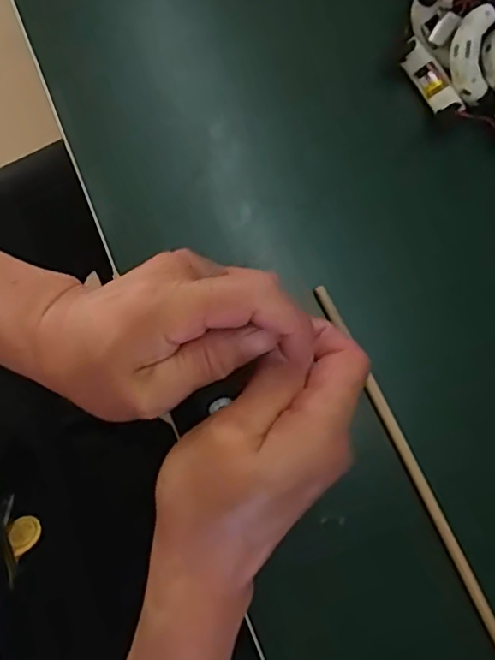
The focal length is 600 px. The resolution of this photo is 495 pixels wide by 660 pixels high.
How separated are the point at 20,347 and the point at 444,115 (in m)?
0.272

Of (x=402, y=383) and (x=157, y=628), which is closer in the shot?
(x=157, y=628)

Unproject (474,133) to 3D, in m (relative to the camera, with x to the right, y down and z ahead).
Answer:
(0.136, -0.120, 0.374)

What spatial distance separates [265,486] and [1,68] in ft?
4.180

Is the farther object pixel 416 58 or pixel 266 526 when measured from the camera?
pixel 416 58

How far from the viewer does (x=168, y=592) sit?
269 mm

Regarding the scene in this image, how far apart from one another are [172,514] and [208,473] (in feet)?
0.087

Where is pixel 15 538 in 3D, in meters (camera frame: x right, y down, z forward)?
(-0.186, 0.164, 0.484)

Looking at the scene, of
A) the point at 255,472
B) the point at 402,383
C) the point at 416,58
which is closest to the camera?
the point at 255,472

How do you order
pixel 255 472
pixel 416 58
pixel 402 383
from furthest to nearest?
pixel 402 383 → pixel 416 58 → pixel 255 472

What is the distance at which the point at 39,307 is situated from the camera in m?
0.290

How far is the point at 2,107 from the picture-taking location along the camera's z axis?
1.257m

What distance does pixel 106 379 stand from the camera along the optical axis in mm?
260

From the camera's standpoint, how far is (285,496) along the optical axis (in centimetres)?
26.3

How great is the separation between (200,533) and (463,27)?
306mm

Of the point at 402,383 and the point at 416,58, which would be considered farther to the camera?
the point at 402,383

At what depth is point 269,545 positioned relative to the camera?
0.276 m

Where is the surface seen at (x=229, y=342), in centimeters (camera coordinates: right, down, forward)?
(-0.9, 0.5, 25.5)

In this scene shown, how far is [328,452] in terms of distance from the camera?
0.879 feet

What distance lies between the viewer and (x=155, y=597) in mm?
271

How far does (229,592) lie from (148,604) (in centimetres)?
3.6

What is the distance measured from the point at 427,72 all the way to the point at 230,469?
0.262 metres

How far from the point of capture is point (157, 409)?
0.269 metres
